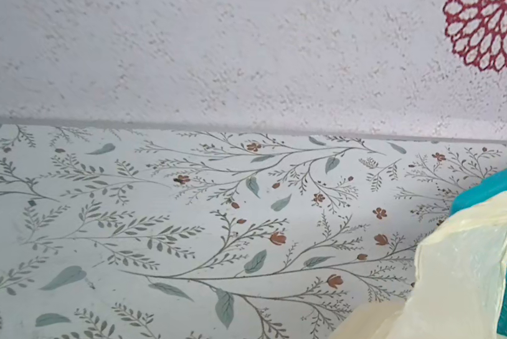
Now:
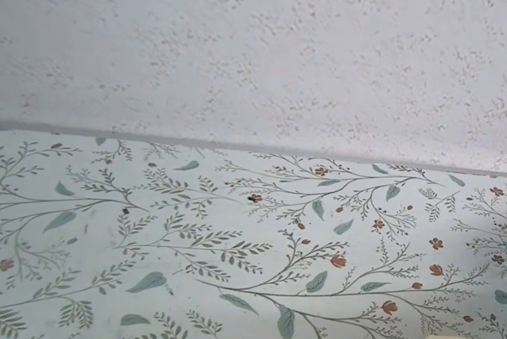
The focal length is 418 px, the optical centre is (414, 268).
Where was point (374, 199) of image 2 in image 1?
[313, 172]
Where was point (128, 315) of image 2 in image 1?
[44, 315]
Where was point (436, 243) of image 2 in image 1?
[380, 213]
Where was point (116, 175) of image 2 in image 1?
[18, 164]
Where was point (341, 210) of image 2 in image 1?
[278, 185]
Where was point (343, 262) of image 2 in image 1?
[283, 239]
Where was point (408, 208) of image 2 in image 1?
[349, 179]
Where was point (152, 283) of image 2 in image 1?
[69, 278]
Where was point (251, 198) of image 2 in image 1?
[178, 180]
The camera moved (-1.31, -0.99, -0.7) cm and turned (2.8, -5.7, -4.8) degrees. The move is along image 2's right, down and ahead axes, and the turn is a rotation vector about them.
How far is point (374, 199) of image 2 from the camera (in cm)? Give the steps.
Same point in image 1: (313, 172)
Lens distortion: small, but non-square pixels can throw off triangulation
Depth ≈ 51.2 cm
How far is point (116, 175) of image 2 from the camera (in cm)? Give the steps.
Same point in image 1: (18, 164)
Lens distortion: small, but non-square pixels can throw off triangulation
Depth ≈ 45.3 cm
